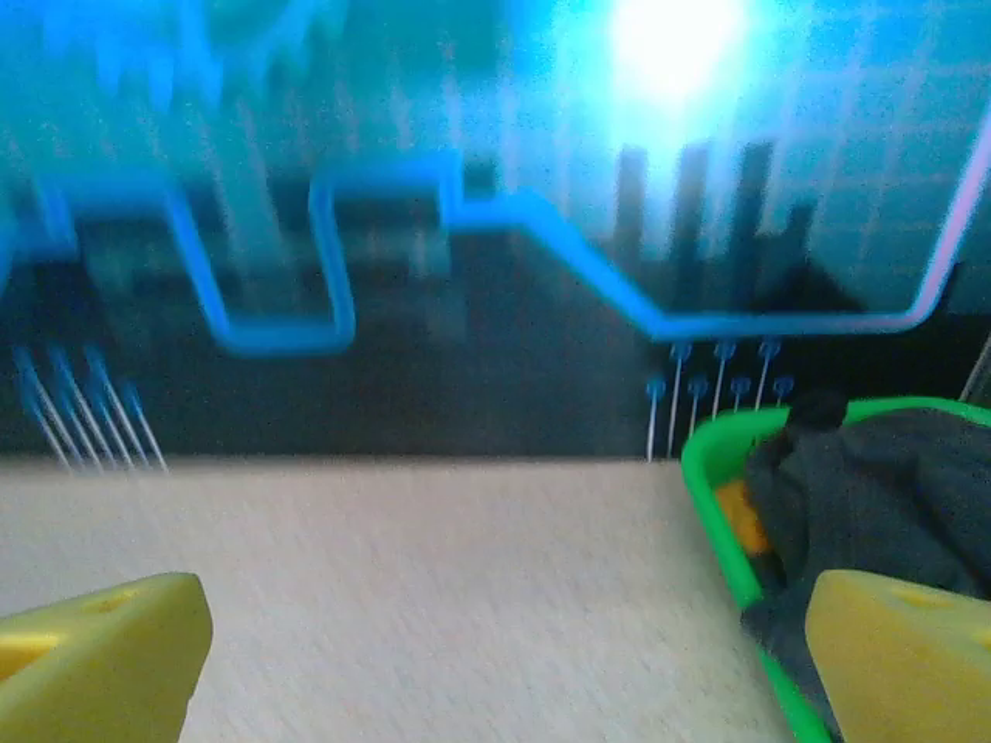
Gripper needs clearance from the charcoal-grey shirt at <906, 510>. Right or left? left
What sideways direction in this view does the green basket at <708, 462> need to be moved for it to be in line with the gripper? left
